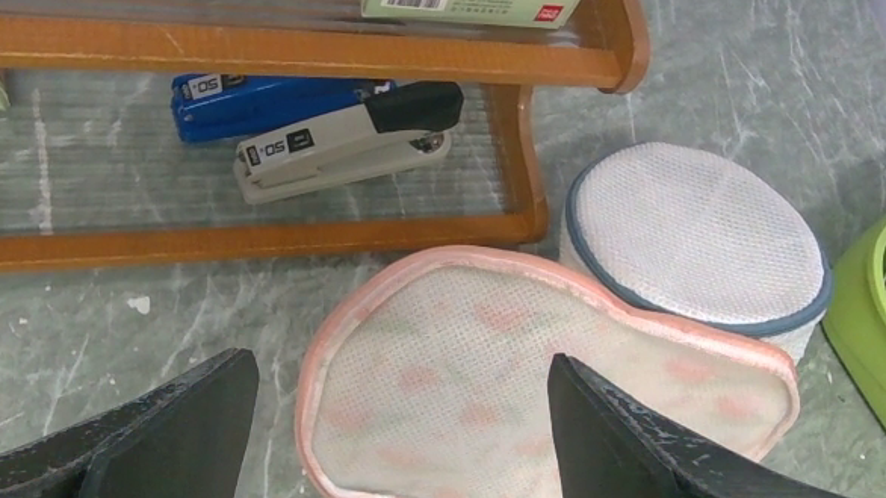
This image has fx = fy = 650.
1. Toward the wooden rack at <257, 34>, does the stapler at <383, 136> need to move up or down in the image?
up
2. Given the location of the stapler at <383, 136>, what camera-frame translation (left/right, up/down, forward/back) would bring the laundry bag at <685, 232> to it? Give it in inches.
left: 7.4, up: 2.4, forward: 0.2
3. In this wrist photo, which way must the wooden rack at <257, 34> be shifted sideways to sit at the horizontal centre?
right
